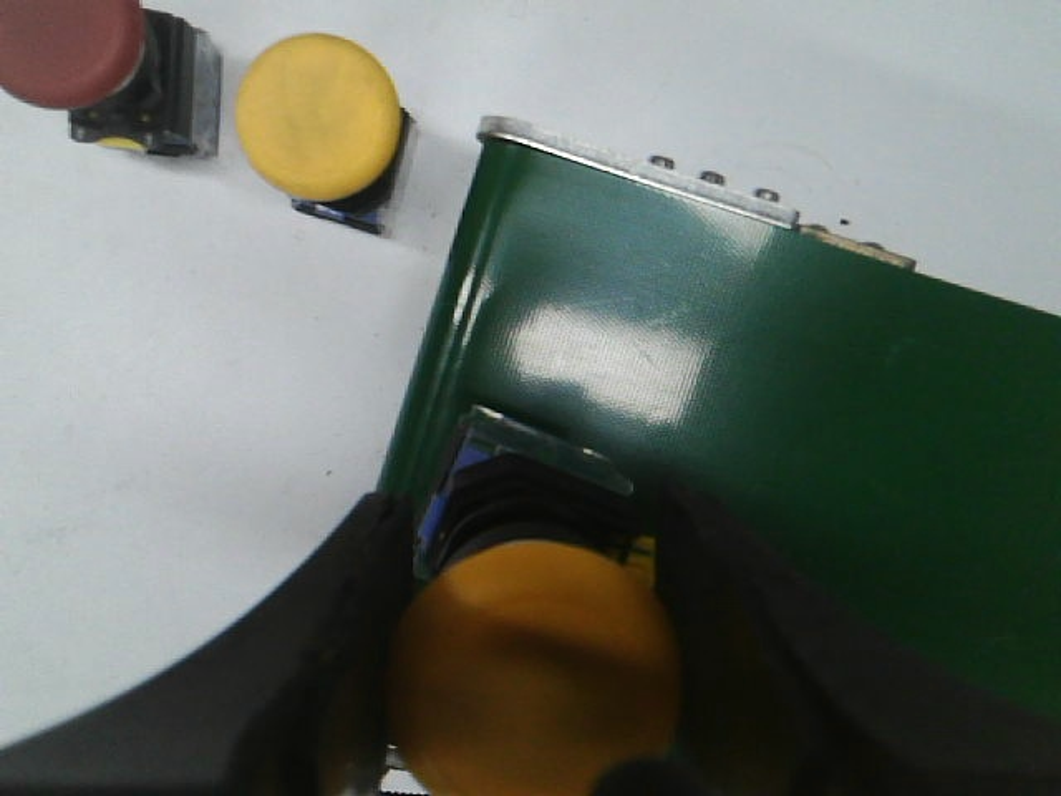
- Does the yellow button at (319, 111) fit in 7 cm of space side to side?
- Yes.
